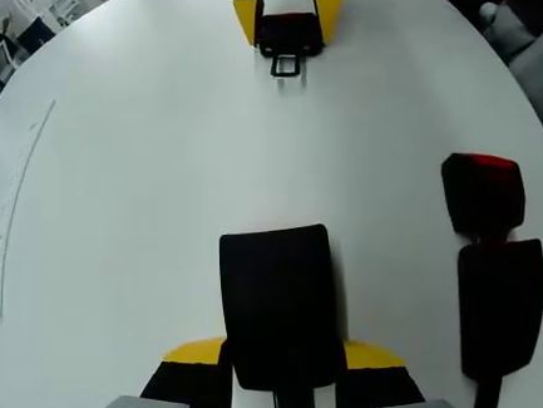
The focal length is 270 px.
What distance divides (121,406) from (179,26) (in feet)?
1.116

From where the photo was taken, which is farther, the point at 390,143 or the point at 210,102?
the point at 210,102

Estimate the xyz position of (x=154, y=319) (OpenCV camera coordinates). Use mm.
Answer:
(-70, 68, 137)

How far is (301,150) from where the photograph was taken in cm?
16.2

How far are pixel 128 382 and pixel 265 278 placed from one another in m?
0.124

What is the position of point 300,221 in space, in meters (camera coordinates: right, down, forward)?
(0.016, 0.010, 0.145)

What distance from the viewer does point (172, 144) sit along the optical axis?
18.0 cm

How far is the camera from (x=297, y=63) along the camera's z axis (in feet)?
0.615

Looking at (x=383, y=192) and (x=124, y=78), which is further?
(x=124, y=78)

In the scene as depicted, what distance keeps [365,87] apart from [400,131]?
1.76 inches

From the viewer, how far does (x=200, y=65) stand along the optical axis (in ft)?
0.693

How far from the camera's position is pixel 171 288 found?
0.468 ft

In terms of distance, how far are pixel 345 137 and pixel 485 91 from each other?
151 mm

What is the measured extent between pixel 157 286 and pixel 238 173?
85 millimetres

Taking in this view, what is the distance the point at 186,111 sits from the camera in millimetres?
191

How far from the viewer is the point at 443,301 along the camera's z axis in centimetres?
11.6

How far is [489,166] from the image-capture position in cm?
10.7

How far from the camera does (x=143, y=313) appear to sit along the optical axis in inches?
5.48

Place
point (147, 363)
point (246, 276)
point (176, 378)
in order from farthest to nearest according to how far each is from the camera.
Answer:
point (147, 363) > point (246, 276) > point (176, 378)

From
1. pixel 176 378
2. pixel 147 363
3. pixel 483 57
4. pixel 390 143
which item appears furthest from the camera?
pixel 483 57

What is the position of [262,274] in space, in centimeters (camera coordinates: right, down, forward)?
(-0.4, 2.8, 10.4)

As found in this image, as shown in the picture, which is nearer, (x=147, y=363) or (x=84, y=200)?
(x=147, y=363)

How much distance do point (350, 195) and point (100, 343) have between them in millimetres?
189
